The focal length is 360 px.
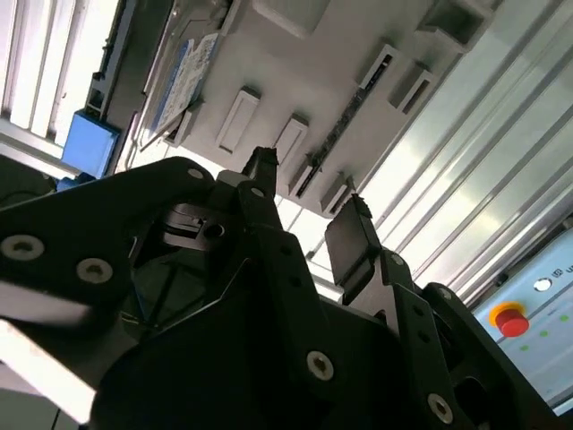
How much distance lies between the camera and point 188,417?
2.15 inches

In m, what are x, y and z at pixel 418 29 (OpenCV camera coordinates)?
(0.101, -0.140, 0.267)

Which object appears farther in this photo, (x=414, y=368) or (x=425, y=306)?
(x=425, y=306)

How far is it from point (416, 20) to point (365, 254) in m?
0.228

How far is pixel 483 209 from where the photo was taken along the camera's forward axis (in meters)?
0.357

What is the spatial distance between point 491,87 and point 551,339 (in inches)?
12.05

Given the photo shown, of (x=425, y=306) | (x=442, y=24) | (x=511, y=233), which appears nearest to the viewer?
(x=425, y=306)

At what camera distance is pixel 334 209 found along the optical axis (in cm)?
32.8

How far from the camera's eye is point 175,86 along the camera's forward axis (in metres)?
0.201

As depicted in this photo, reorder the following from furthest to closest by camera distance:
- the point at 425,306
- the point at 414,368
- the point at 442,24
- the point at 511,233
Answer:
the point at 511,233 > the point at 442,24 > the point at 425,306 > the point at 414,368

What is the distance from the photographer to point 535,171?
0.337m

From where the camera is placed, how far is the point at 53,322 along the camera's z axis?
2.33 inches

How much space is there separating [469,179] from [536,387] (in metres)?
0.313

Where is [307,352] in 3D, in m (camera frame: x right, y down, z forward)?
(0.004, 0.025, 0.064)

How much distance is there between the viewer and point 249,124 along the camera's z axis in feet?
1.009

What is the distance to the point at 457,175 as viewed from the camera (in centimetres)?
34.0

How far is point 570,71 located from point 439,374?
0.336 metres

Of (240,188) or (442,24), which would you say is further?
(442,24)

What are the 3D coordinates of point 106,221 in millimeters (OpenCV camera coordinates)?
(-37, 2, 74)

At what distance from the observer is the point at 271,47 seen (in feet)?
0.911

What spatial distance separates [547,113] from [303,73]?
0.721 feet

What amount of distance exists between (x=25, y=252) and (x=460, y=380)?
102 millimetres

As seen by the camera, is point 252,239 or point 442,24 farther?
point 442,24
